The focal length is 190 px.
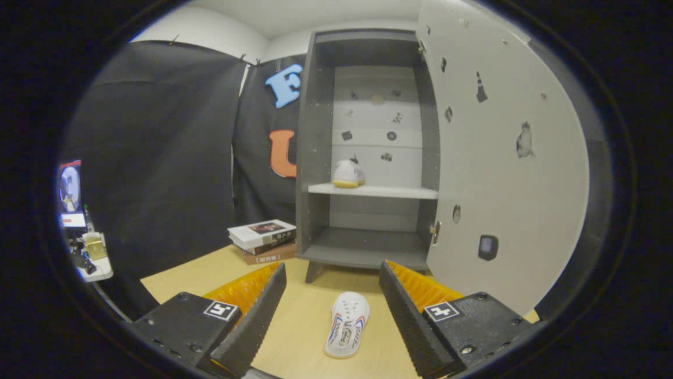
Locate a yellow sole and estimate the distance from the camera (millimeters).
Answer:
(346, 184), 458 millimeters

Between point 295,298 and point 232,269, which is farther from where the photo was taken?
point 232,269

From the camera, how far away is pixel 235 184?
1038 millimetres

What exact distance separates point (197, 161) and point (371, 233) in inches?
38.68

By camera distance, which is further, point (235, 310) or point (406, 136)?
point (406, 136)

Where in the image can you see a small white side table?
(102, 271)

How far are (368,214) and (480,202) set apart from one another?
50.7cm

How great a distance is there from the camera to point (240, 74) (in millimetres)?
932

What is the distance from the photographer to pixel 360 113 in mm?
679

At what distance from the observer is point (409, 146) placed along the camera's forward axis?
64.6 cm

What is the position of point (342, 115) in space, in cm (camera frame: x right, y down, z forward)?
(2.6, -34.1, 69.5)

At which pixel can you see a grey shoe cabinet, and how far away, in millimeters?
(314, 154), 536 millimeters

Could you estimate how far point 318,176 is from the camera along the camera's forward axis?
0.577m

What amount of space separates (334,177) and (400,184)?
0.311m

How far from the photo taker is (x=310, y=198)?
533 mm

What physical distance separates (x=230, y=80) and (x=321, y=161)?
103.0 cm

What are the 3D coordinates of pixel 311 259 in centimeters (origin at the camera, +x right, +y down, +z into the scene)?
(-6.9, 22.8, 49.3)

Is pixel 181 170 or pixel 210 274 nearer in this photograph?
pixel 210 274

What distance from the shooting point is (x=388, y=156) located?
66.7 centimetres

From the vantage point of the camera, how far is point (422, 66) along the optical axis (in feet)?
1.513
